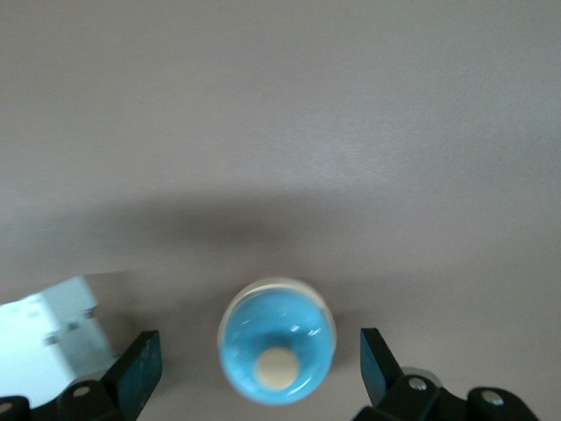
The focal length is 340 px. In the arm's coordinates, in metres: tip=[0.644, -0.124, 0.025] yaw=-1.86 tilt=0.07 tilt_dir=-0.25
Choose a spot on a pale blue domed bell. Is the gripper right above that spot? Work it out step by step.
Pale blue domed bell: at (277, 339)
Where the gripper would land: (260, 333)
Offset right in the picture ~ 0.008 m
Offset up in the picture ~ -0.003 m
Picture right, in the arm's axes = (cos(yaw), sin(yaw)) = (cos(-1.86), sin(-1.86)) = (-0.285, -0.958)
Picture up, in the arm's axes = (-sin(yaw), cos(yaw)) = (0.958, -0.285)
Move = offset right * picture right + offset up * picture up = 0.008 * (-0.285, -0.958) + (-0.003) * (0.958, -0.285) = (-0.005, -0.007) m
New position = tip + move = (0.644, -0.124) + (-0.005, -0.007) = (0.639, -0.131) m
Length of the move = sqrt((-0.005)**2 + (-0.007)**2) = 0.009 m
Lined up (within 0.02 m)? 0.009 < 0.02, so yes
